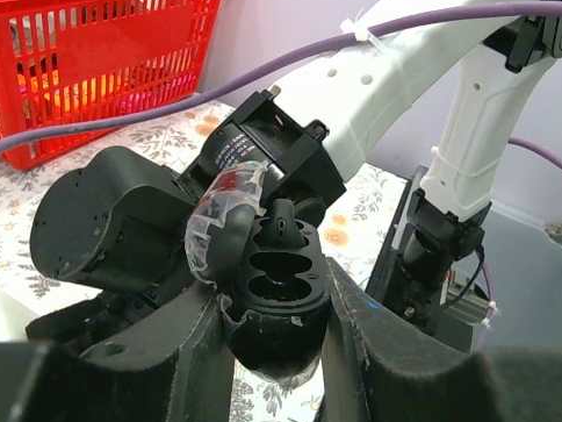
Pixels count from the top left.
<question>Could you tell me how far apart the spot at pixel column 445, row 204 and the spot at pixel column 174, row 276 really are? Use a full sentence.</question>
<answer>A straight line from the spot at pixel column 445, row 204 to the spot at pixel column 174, row 276 would be 34.5 cm long.</answer>
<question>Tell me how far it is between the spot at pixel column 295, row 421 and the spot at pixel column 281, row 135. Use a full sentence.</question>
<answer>Taking depth into account, the spot at pixel column 295, row 421 and the spot at pixel column 281, row 135 are 28.2 cm apart.</answer>
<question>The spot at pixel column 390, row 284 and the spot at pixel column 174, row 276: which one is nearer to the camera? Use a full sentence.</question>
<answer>Comparing the spot at pixel column 390, row 284 and the spot at pixel column 174, row 276, the smaller distance from the camera belongs to the spot at pixel column 174, row 276.</answer>
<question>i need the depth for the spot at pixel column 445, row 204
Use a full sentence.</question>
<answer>The camera's distance to the spot at pixel column 445, row 204 comes out to 49.5 cm.</answer>
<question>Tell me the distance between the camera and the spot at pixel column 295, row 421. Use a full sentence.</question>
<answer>The spot at pixel column 295, row 421 appears at a camera distance of 42.0 cm.</answer>
